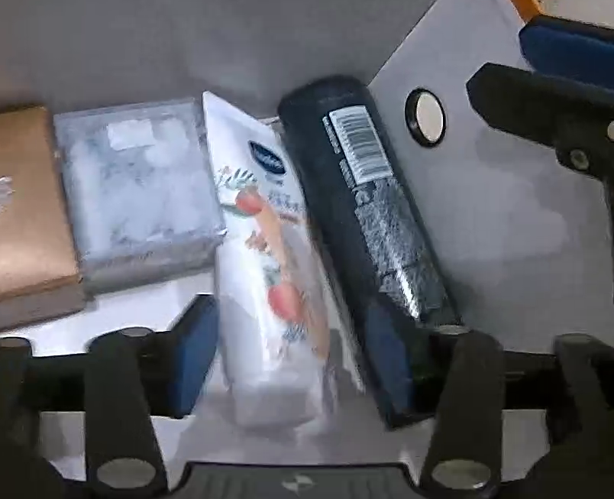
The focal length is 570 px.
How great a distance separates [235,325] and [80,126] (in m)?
0.070

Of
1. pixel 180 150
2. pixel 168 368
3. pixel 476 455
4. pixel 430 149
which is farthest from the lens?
pixel 430 149

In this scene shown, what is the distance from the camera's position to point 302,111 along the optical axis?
192mm

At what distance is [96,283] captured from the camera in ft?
0.515

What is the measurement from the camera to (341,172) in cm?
18.8

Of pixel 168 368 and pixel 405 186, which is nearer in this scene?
pixel 168 368

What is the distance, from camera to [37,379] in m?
0.085

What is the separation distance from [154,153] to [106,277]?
1.47 inches

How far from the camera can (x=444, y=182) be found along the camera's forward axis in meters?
0.188

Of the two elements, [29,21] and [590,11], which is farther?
[590,11]

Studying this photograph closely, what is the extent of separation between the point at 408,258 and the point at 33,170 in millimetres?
116

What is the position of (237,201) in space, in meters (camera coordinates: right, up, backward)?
(-0.021, 0.014, -0.169)

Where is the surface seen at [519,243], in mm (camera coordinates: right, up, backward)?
(64, 1, -166)

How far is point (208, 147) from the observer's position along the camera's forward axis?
167mm

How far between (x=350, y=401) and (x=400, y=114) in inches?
3.95

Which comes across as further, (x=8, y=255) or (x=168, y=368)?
(x=8, y=255)

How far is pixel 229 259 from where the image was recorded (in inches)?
6.39

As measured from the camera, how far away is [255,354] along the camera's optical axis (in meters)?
0.157

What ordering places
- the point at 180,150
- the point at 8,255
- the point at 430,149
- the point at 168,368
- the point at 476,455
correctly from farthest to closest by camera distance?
the point at 430,149, the point at 180,150, the point at 8,255, the point at 168,368, the point at 476,455

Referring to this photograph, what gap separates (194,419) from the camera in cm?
17.1

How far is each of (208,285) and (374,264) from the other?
2.11 inches

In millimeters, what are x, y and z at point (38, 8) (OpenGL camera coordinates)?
(-58, 50, -106)

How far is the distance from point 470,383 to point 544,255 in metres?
0.085
